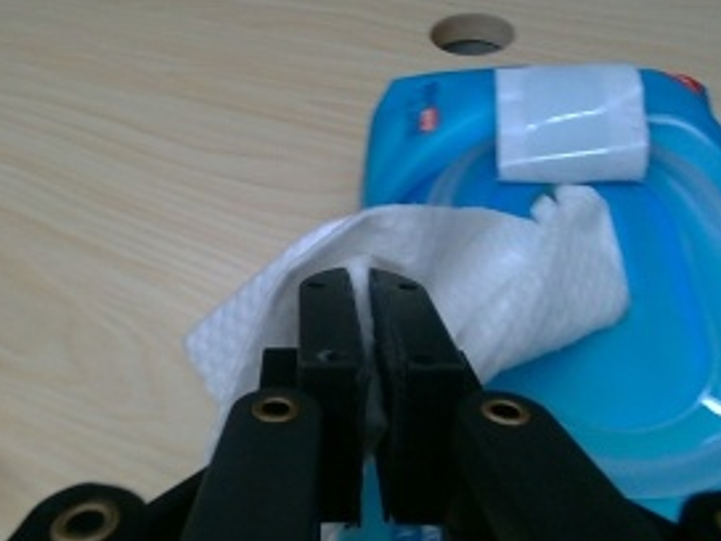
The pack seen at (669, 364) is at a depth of 14.0 centimeters.
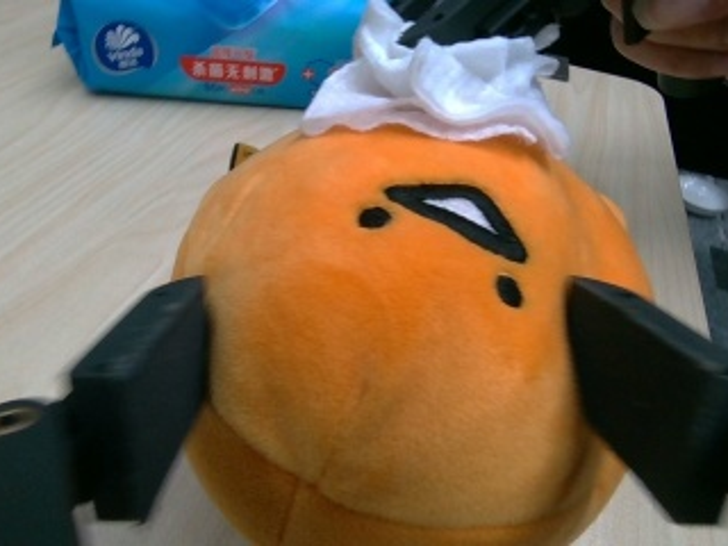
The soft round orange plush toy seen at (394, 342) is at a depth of 7.5 centimeters.
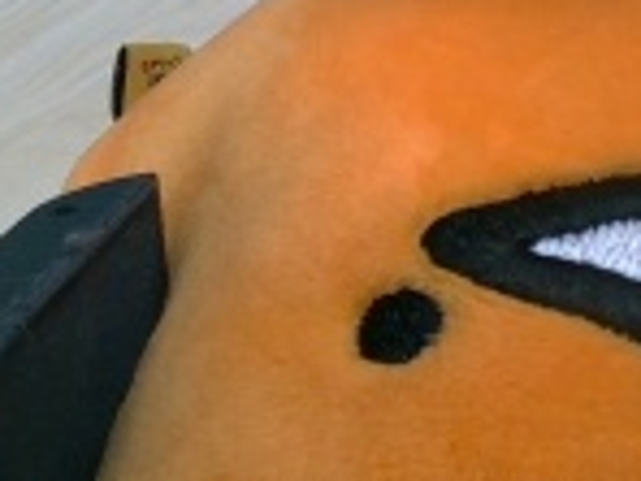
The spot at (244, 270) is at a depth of 8.1 centimeters.
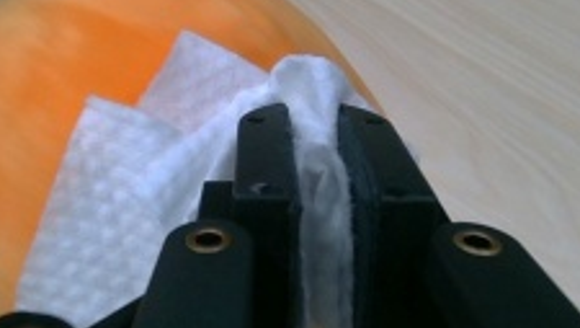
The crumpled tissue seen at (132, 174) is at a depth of 10.2 centimeters.
